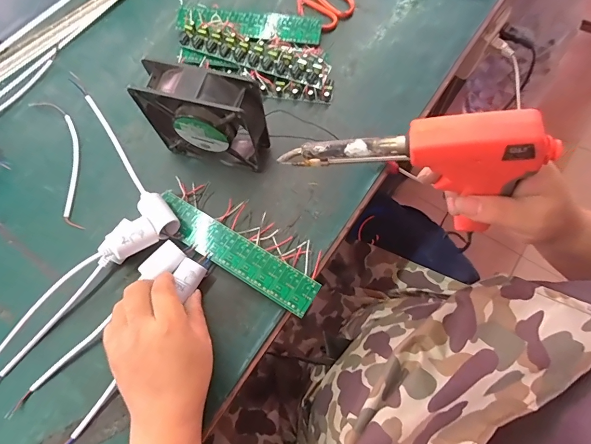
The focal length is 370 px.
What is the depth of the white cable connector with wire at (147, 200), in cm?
42.2
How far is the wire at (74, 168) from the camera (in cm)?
46.0
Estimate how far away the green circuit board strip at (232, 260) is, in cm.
40.1
